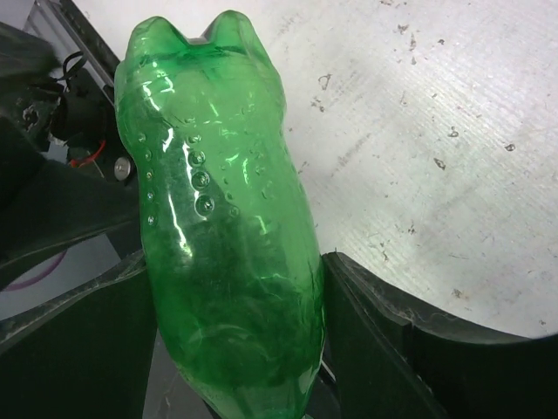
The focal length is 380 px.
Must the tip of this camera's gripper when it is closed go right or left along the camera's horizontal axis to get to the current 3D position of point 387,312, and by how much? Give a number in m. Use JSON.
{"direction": "right", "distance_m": 0.038}

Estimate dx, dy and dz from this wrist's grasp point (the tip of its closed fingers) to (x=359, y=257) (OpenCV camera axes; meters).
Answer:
(0.081, 0.021, 0.171)

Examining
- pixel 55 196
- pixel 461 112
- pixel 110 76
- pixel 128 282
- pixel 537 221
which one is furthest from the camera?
pixel 110 76

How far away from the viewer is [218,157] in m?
0.106

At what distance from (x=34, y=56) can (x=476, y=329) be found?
0.451ft

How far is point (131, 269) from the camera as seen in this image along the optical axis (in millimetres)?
111

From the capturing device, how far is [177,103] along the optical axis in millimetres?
105

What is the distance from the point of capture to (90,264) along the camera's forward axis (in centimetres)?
49.3

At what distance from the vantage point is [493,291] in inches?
10.72

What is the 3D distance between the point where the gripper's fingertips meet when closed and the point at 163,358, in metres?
0.331

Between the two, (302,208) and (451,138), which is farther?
(451,138)

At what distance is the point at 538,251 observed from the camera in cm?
26.1

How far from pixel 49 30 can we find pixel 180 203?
2.110 feet

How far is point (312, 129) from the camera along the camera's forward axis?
1.126 ft

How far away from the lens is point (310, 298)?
110 mm

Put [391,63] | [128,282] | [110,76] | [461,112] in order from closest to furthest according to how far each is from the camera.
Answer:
[128,282] → [461,112] → [391,63] → [110,76]

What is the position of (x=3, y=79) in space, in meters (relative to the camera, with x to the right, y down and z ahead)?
(-0.083, -0.039, 0.107)

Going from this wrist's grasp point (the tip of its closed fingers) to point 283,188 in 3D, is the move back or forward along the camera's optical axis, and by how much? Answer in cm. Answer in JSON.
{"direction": "back", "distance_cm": 3.5}

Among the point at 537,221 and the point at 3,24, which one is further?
the point at 537,221

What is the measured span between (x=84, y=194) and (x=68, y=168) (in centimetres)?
2.3

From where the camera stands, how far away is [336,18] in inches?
13.18

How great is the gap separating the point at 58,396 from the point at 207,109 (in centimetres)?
7.7

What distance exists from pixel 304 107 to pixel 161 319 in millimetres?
276

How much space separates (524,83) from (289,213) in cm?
24.1

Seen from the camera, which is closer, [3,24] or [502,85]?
[3,24]

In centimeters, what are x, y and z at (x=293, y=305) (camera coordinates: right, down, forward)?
(0.4, 2.6, 10.4)

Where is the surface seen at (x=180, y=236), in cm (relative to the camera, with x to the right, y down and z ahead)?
(-2.7, 0.8, 10.2)
